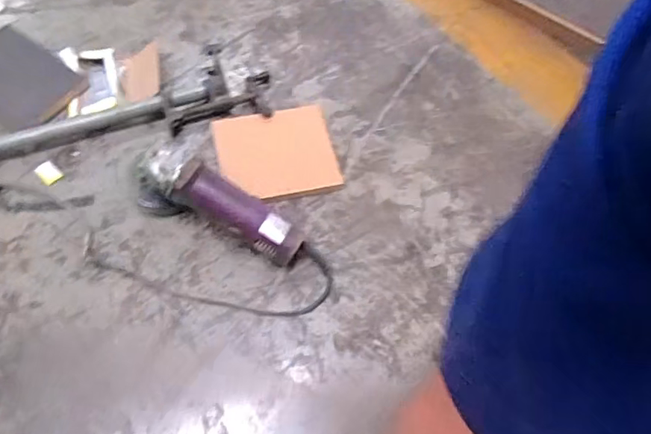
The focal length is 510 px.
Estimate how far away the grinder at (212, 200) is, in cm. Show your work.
Edges: (144, 161), (305, 249)
Actual size ≈ 26.8 cm
Size in the image = √((305 - 144)² + (249 - 161)²) = 183 px
Distance from the camera = focal length × actual size / size in the image = 510 × 26.8 / 183 = 74.7 cm
